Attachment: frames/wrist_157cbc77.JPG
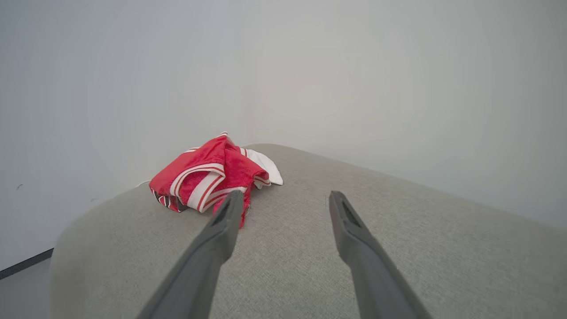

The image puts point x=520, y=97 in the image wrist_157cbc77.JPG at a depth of 37 centimeters.
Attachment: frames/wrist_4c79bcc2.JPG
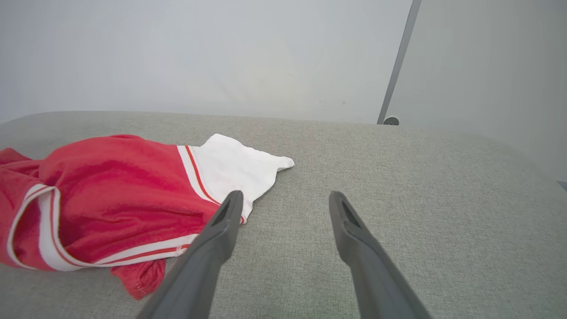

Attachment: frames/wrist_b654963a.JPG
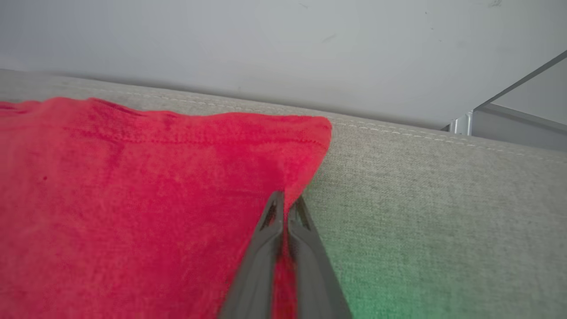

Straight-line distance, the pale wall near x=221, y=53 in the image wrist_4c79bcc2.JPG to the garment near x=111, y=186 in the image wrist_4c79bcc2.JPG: 45 centimeters.
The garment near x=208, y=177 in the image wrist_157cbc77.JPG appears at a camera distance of 33 centimeters.
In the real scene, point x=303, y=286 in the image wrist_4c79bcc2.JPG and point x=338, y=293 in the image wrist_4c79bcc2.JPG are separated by 3 centimeters, point to point.
